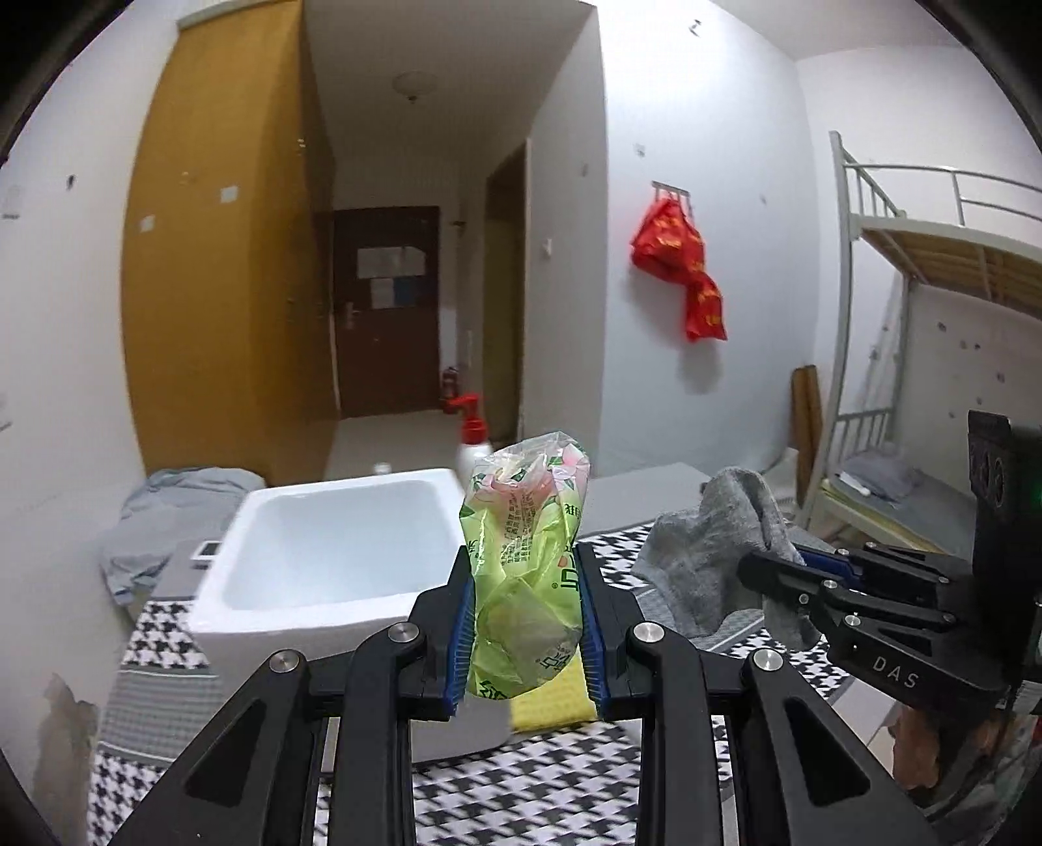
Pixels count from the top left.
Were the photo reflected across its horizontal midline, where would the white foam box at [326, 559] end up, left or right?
left
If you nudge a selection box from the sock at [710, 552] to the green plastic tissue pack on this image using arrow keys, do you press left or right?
left
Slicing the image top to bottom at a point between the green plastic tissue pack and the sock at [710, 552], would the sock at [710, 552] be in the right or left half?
right
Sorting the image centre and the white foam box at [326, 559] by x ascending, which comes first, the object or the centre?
the object
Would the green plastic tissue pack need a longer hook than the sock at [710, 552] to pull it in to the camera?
no
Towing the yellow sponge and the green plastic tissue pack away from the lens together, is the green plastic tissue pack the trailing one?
yes
